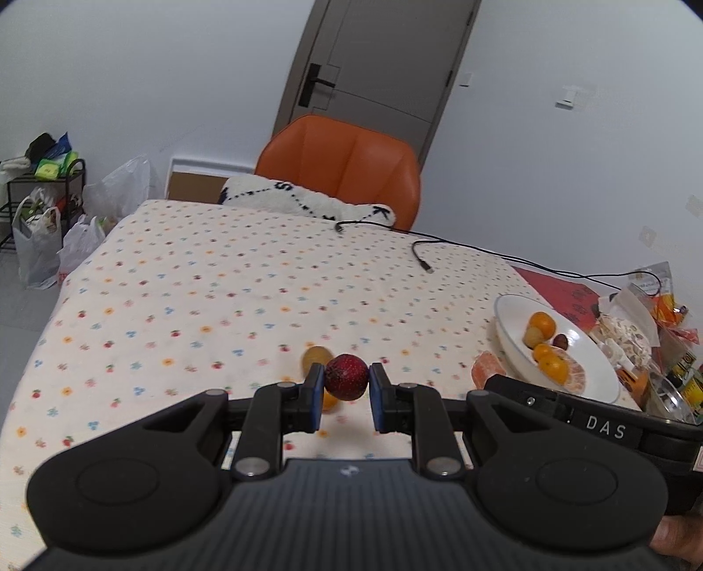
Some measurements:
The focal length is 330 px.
Query: Are the camera and the spot at pixel (152, 293) more than 600 millimeters apart? (yes/no)
Result: no
Query: Are the camera and the spot at pixel (130, 63) less than 400 millimeters apart? (yes/no)
Result: no
Query: Quick one: depth of the spot at pixel (195, 229)? Roughly is fine. Answer in a sentence.
Result: The camera sees the spot at pixel (195, 229) at a depth of 384 millimeters.
Query: When you look at this picture and think about how far things are from the camera, which would you say is nearer, the spot at pixel (321, 280) or the spot at pixel (365, 483)? Answer in a sentence.
Result: Of the spot at pixel (321, 280) and the spot at pixel (365, 483), the lower depth value goes to the spot at pixel (365, 483).
Query: Is it more than 800 millimeters from the camera to the spot at pixel (192, 101)? (yes/no)
Result: yes
Query: What's the spatial distance between the spot at pixel (365, 483) and the spot at pixel (130, 63)? Roughly is fine. Answer in a sentence.
Result: As the crow flies, the spot at pixel (365, 483) to the spot at pixel (130, 63) is 1838 millimeters.
Query: Along the viewing direction, how far away is the spot at pixel (512, 480)? Roughly is fine. Answer in a sentence.
Result: Looking through the camera, the spot at pixel (512, 480) is about 51 millimeters away.
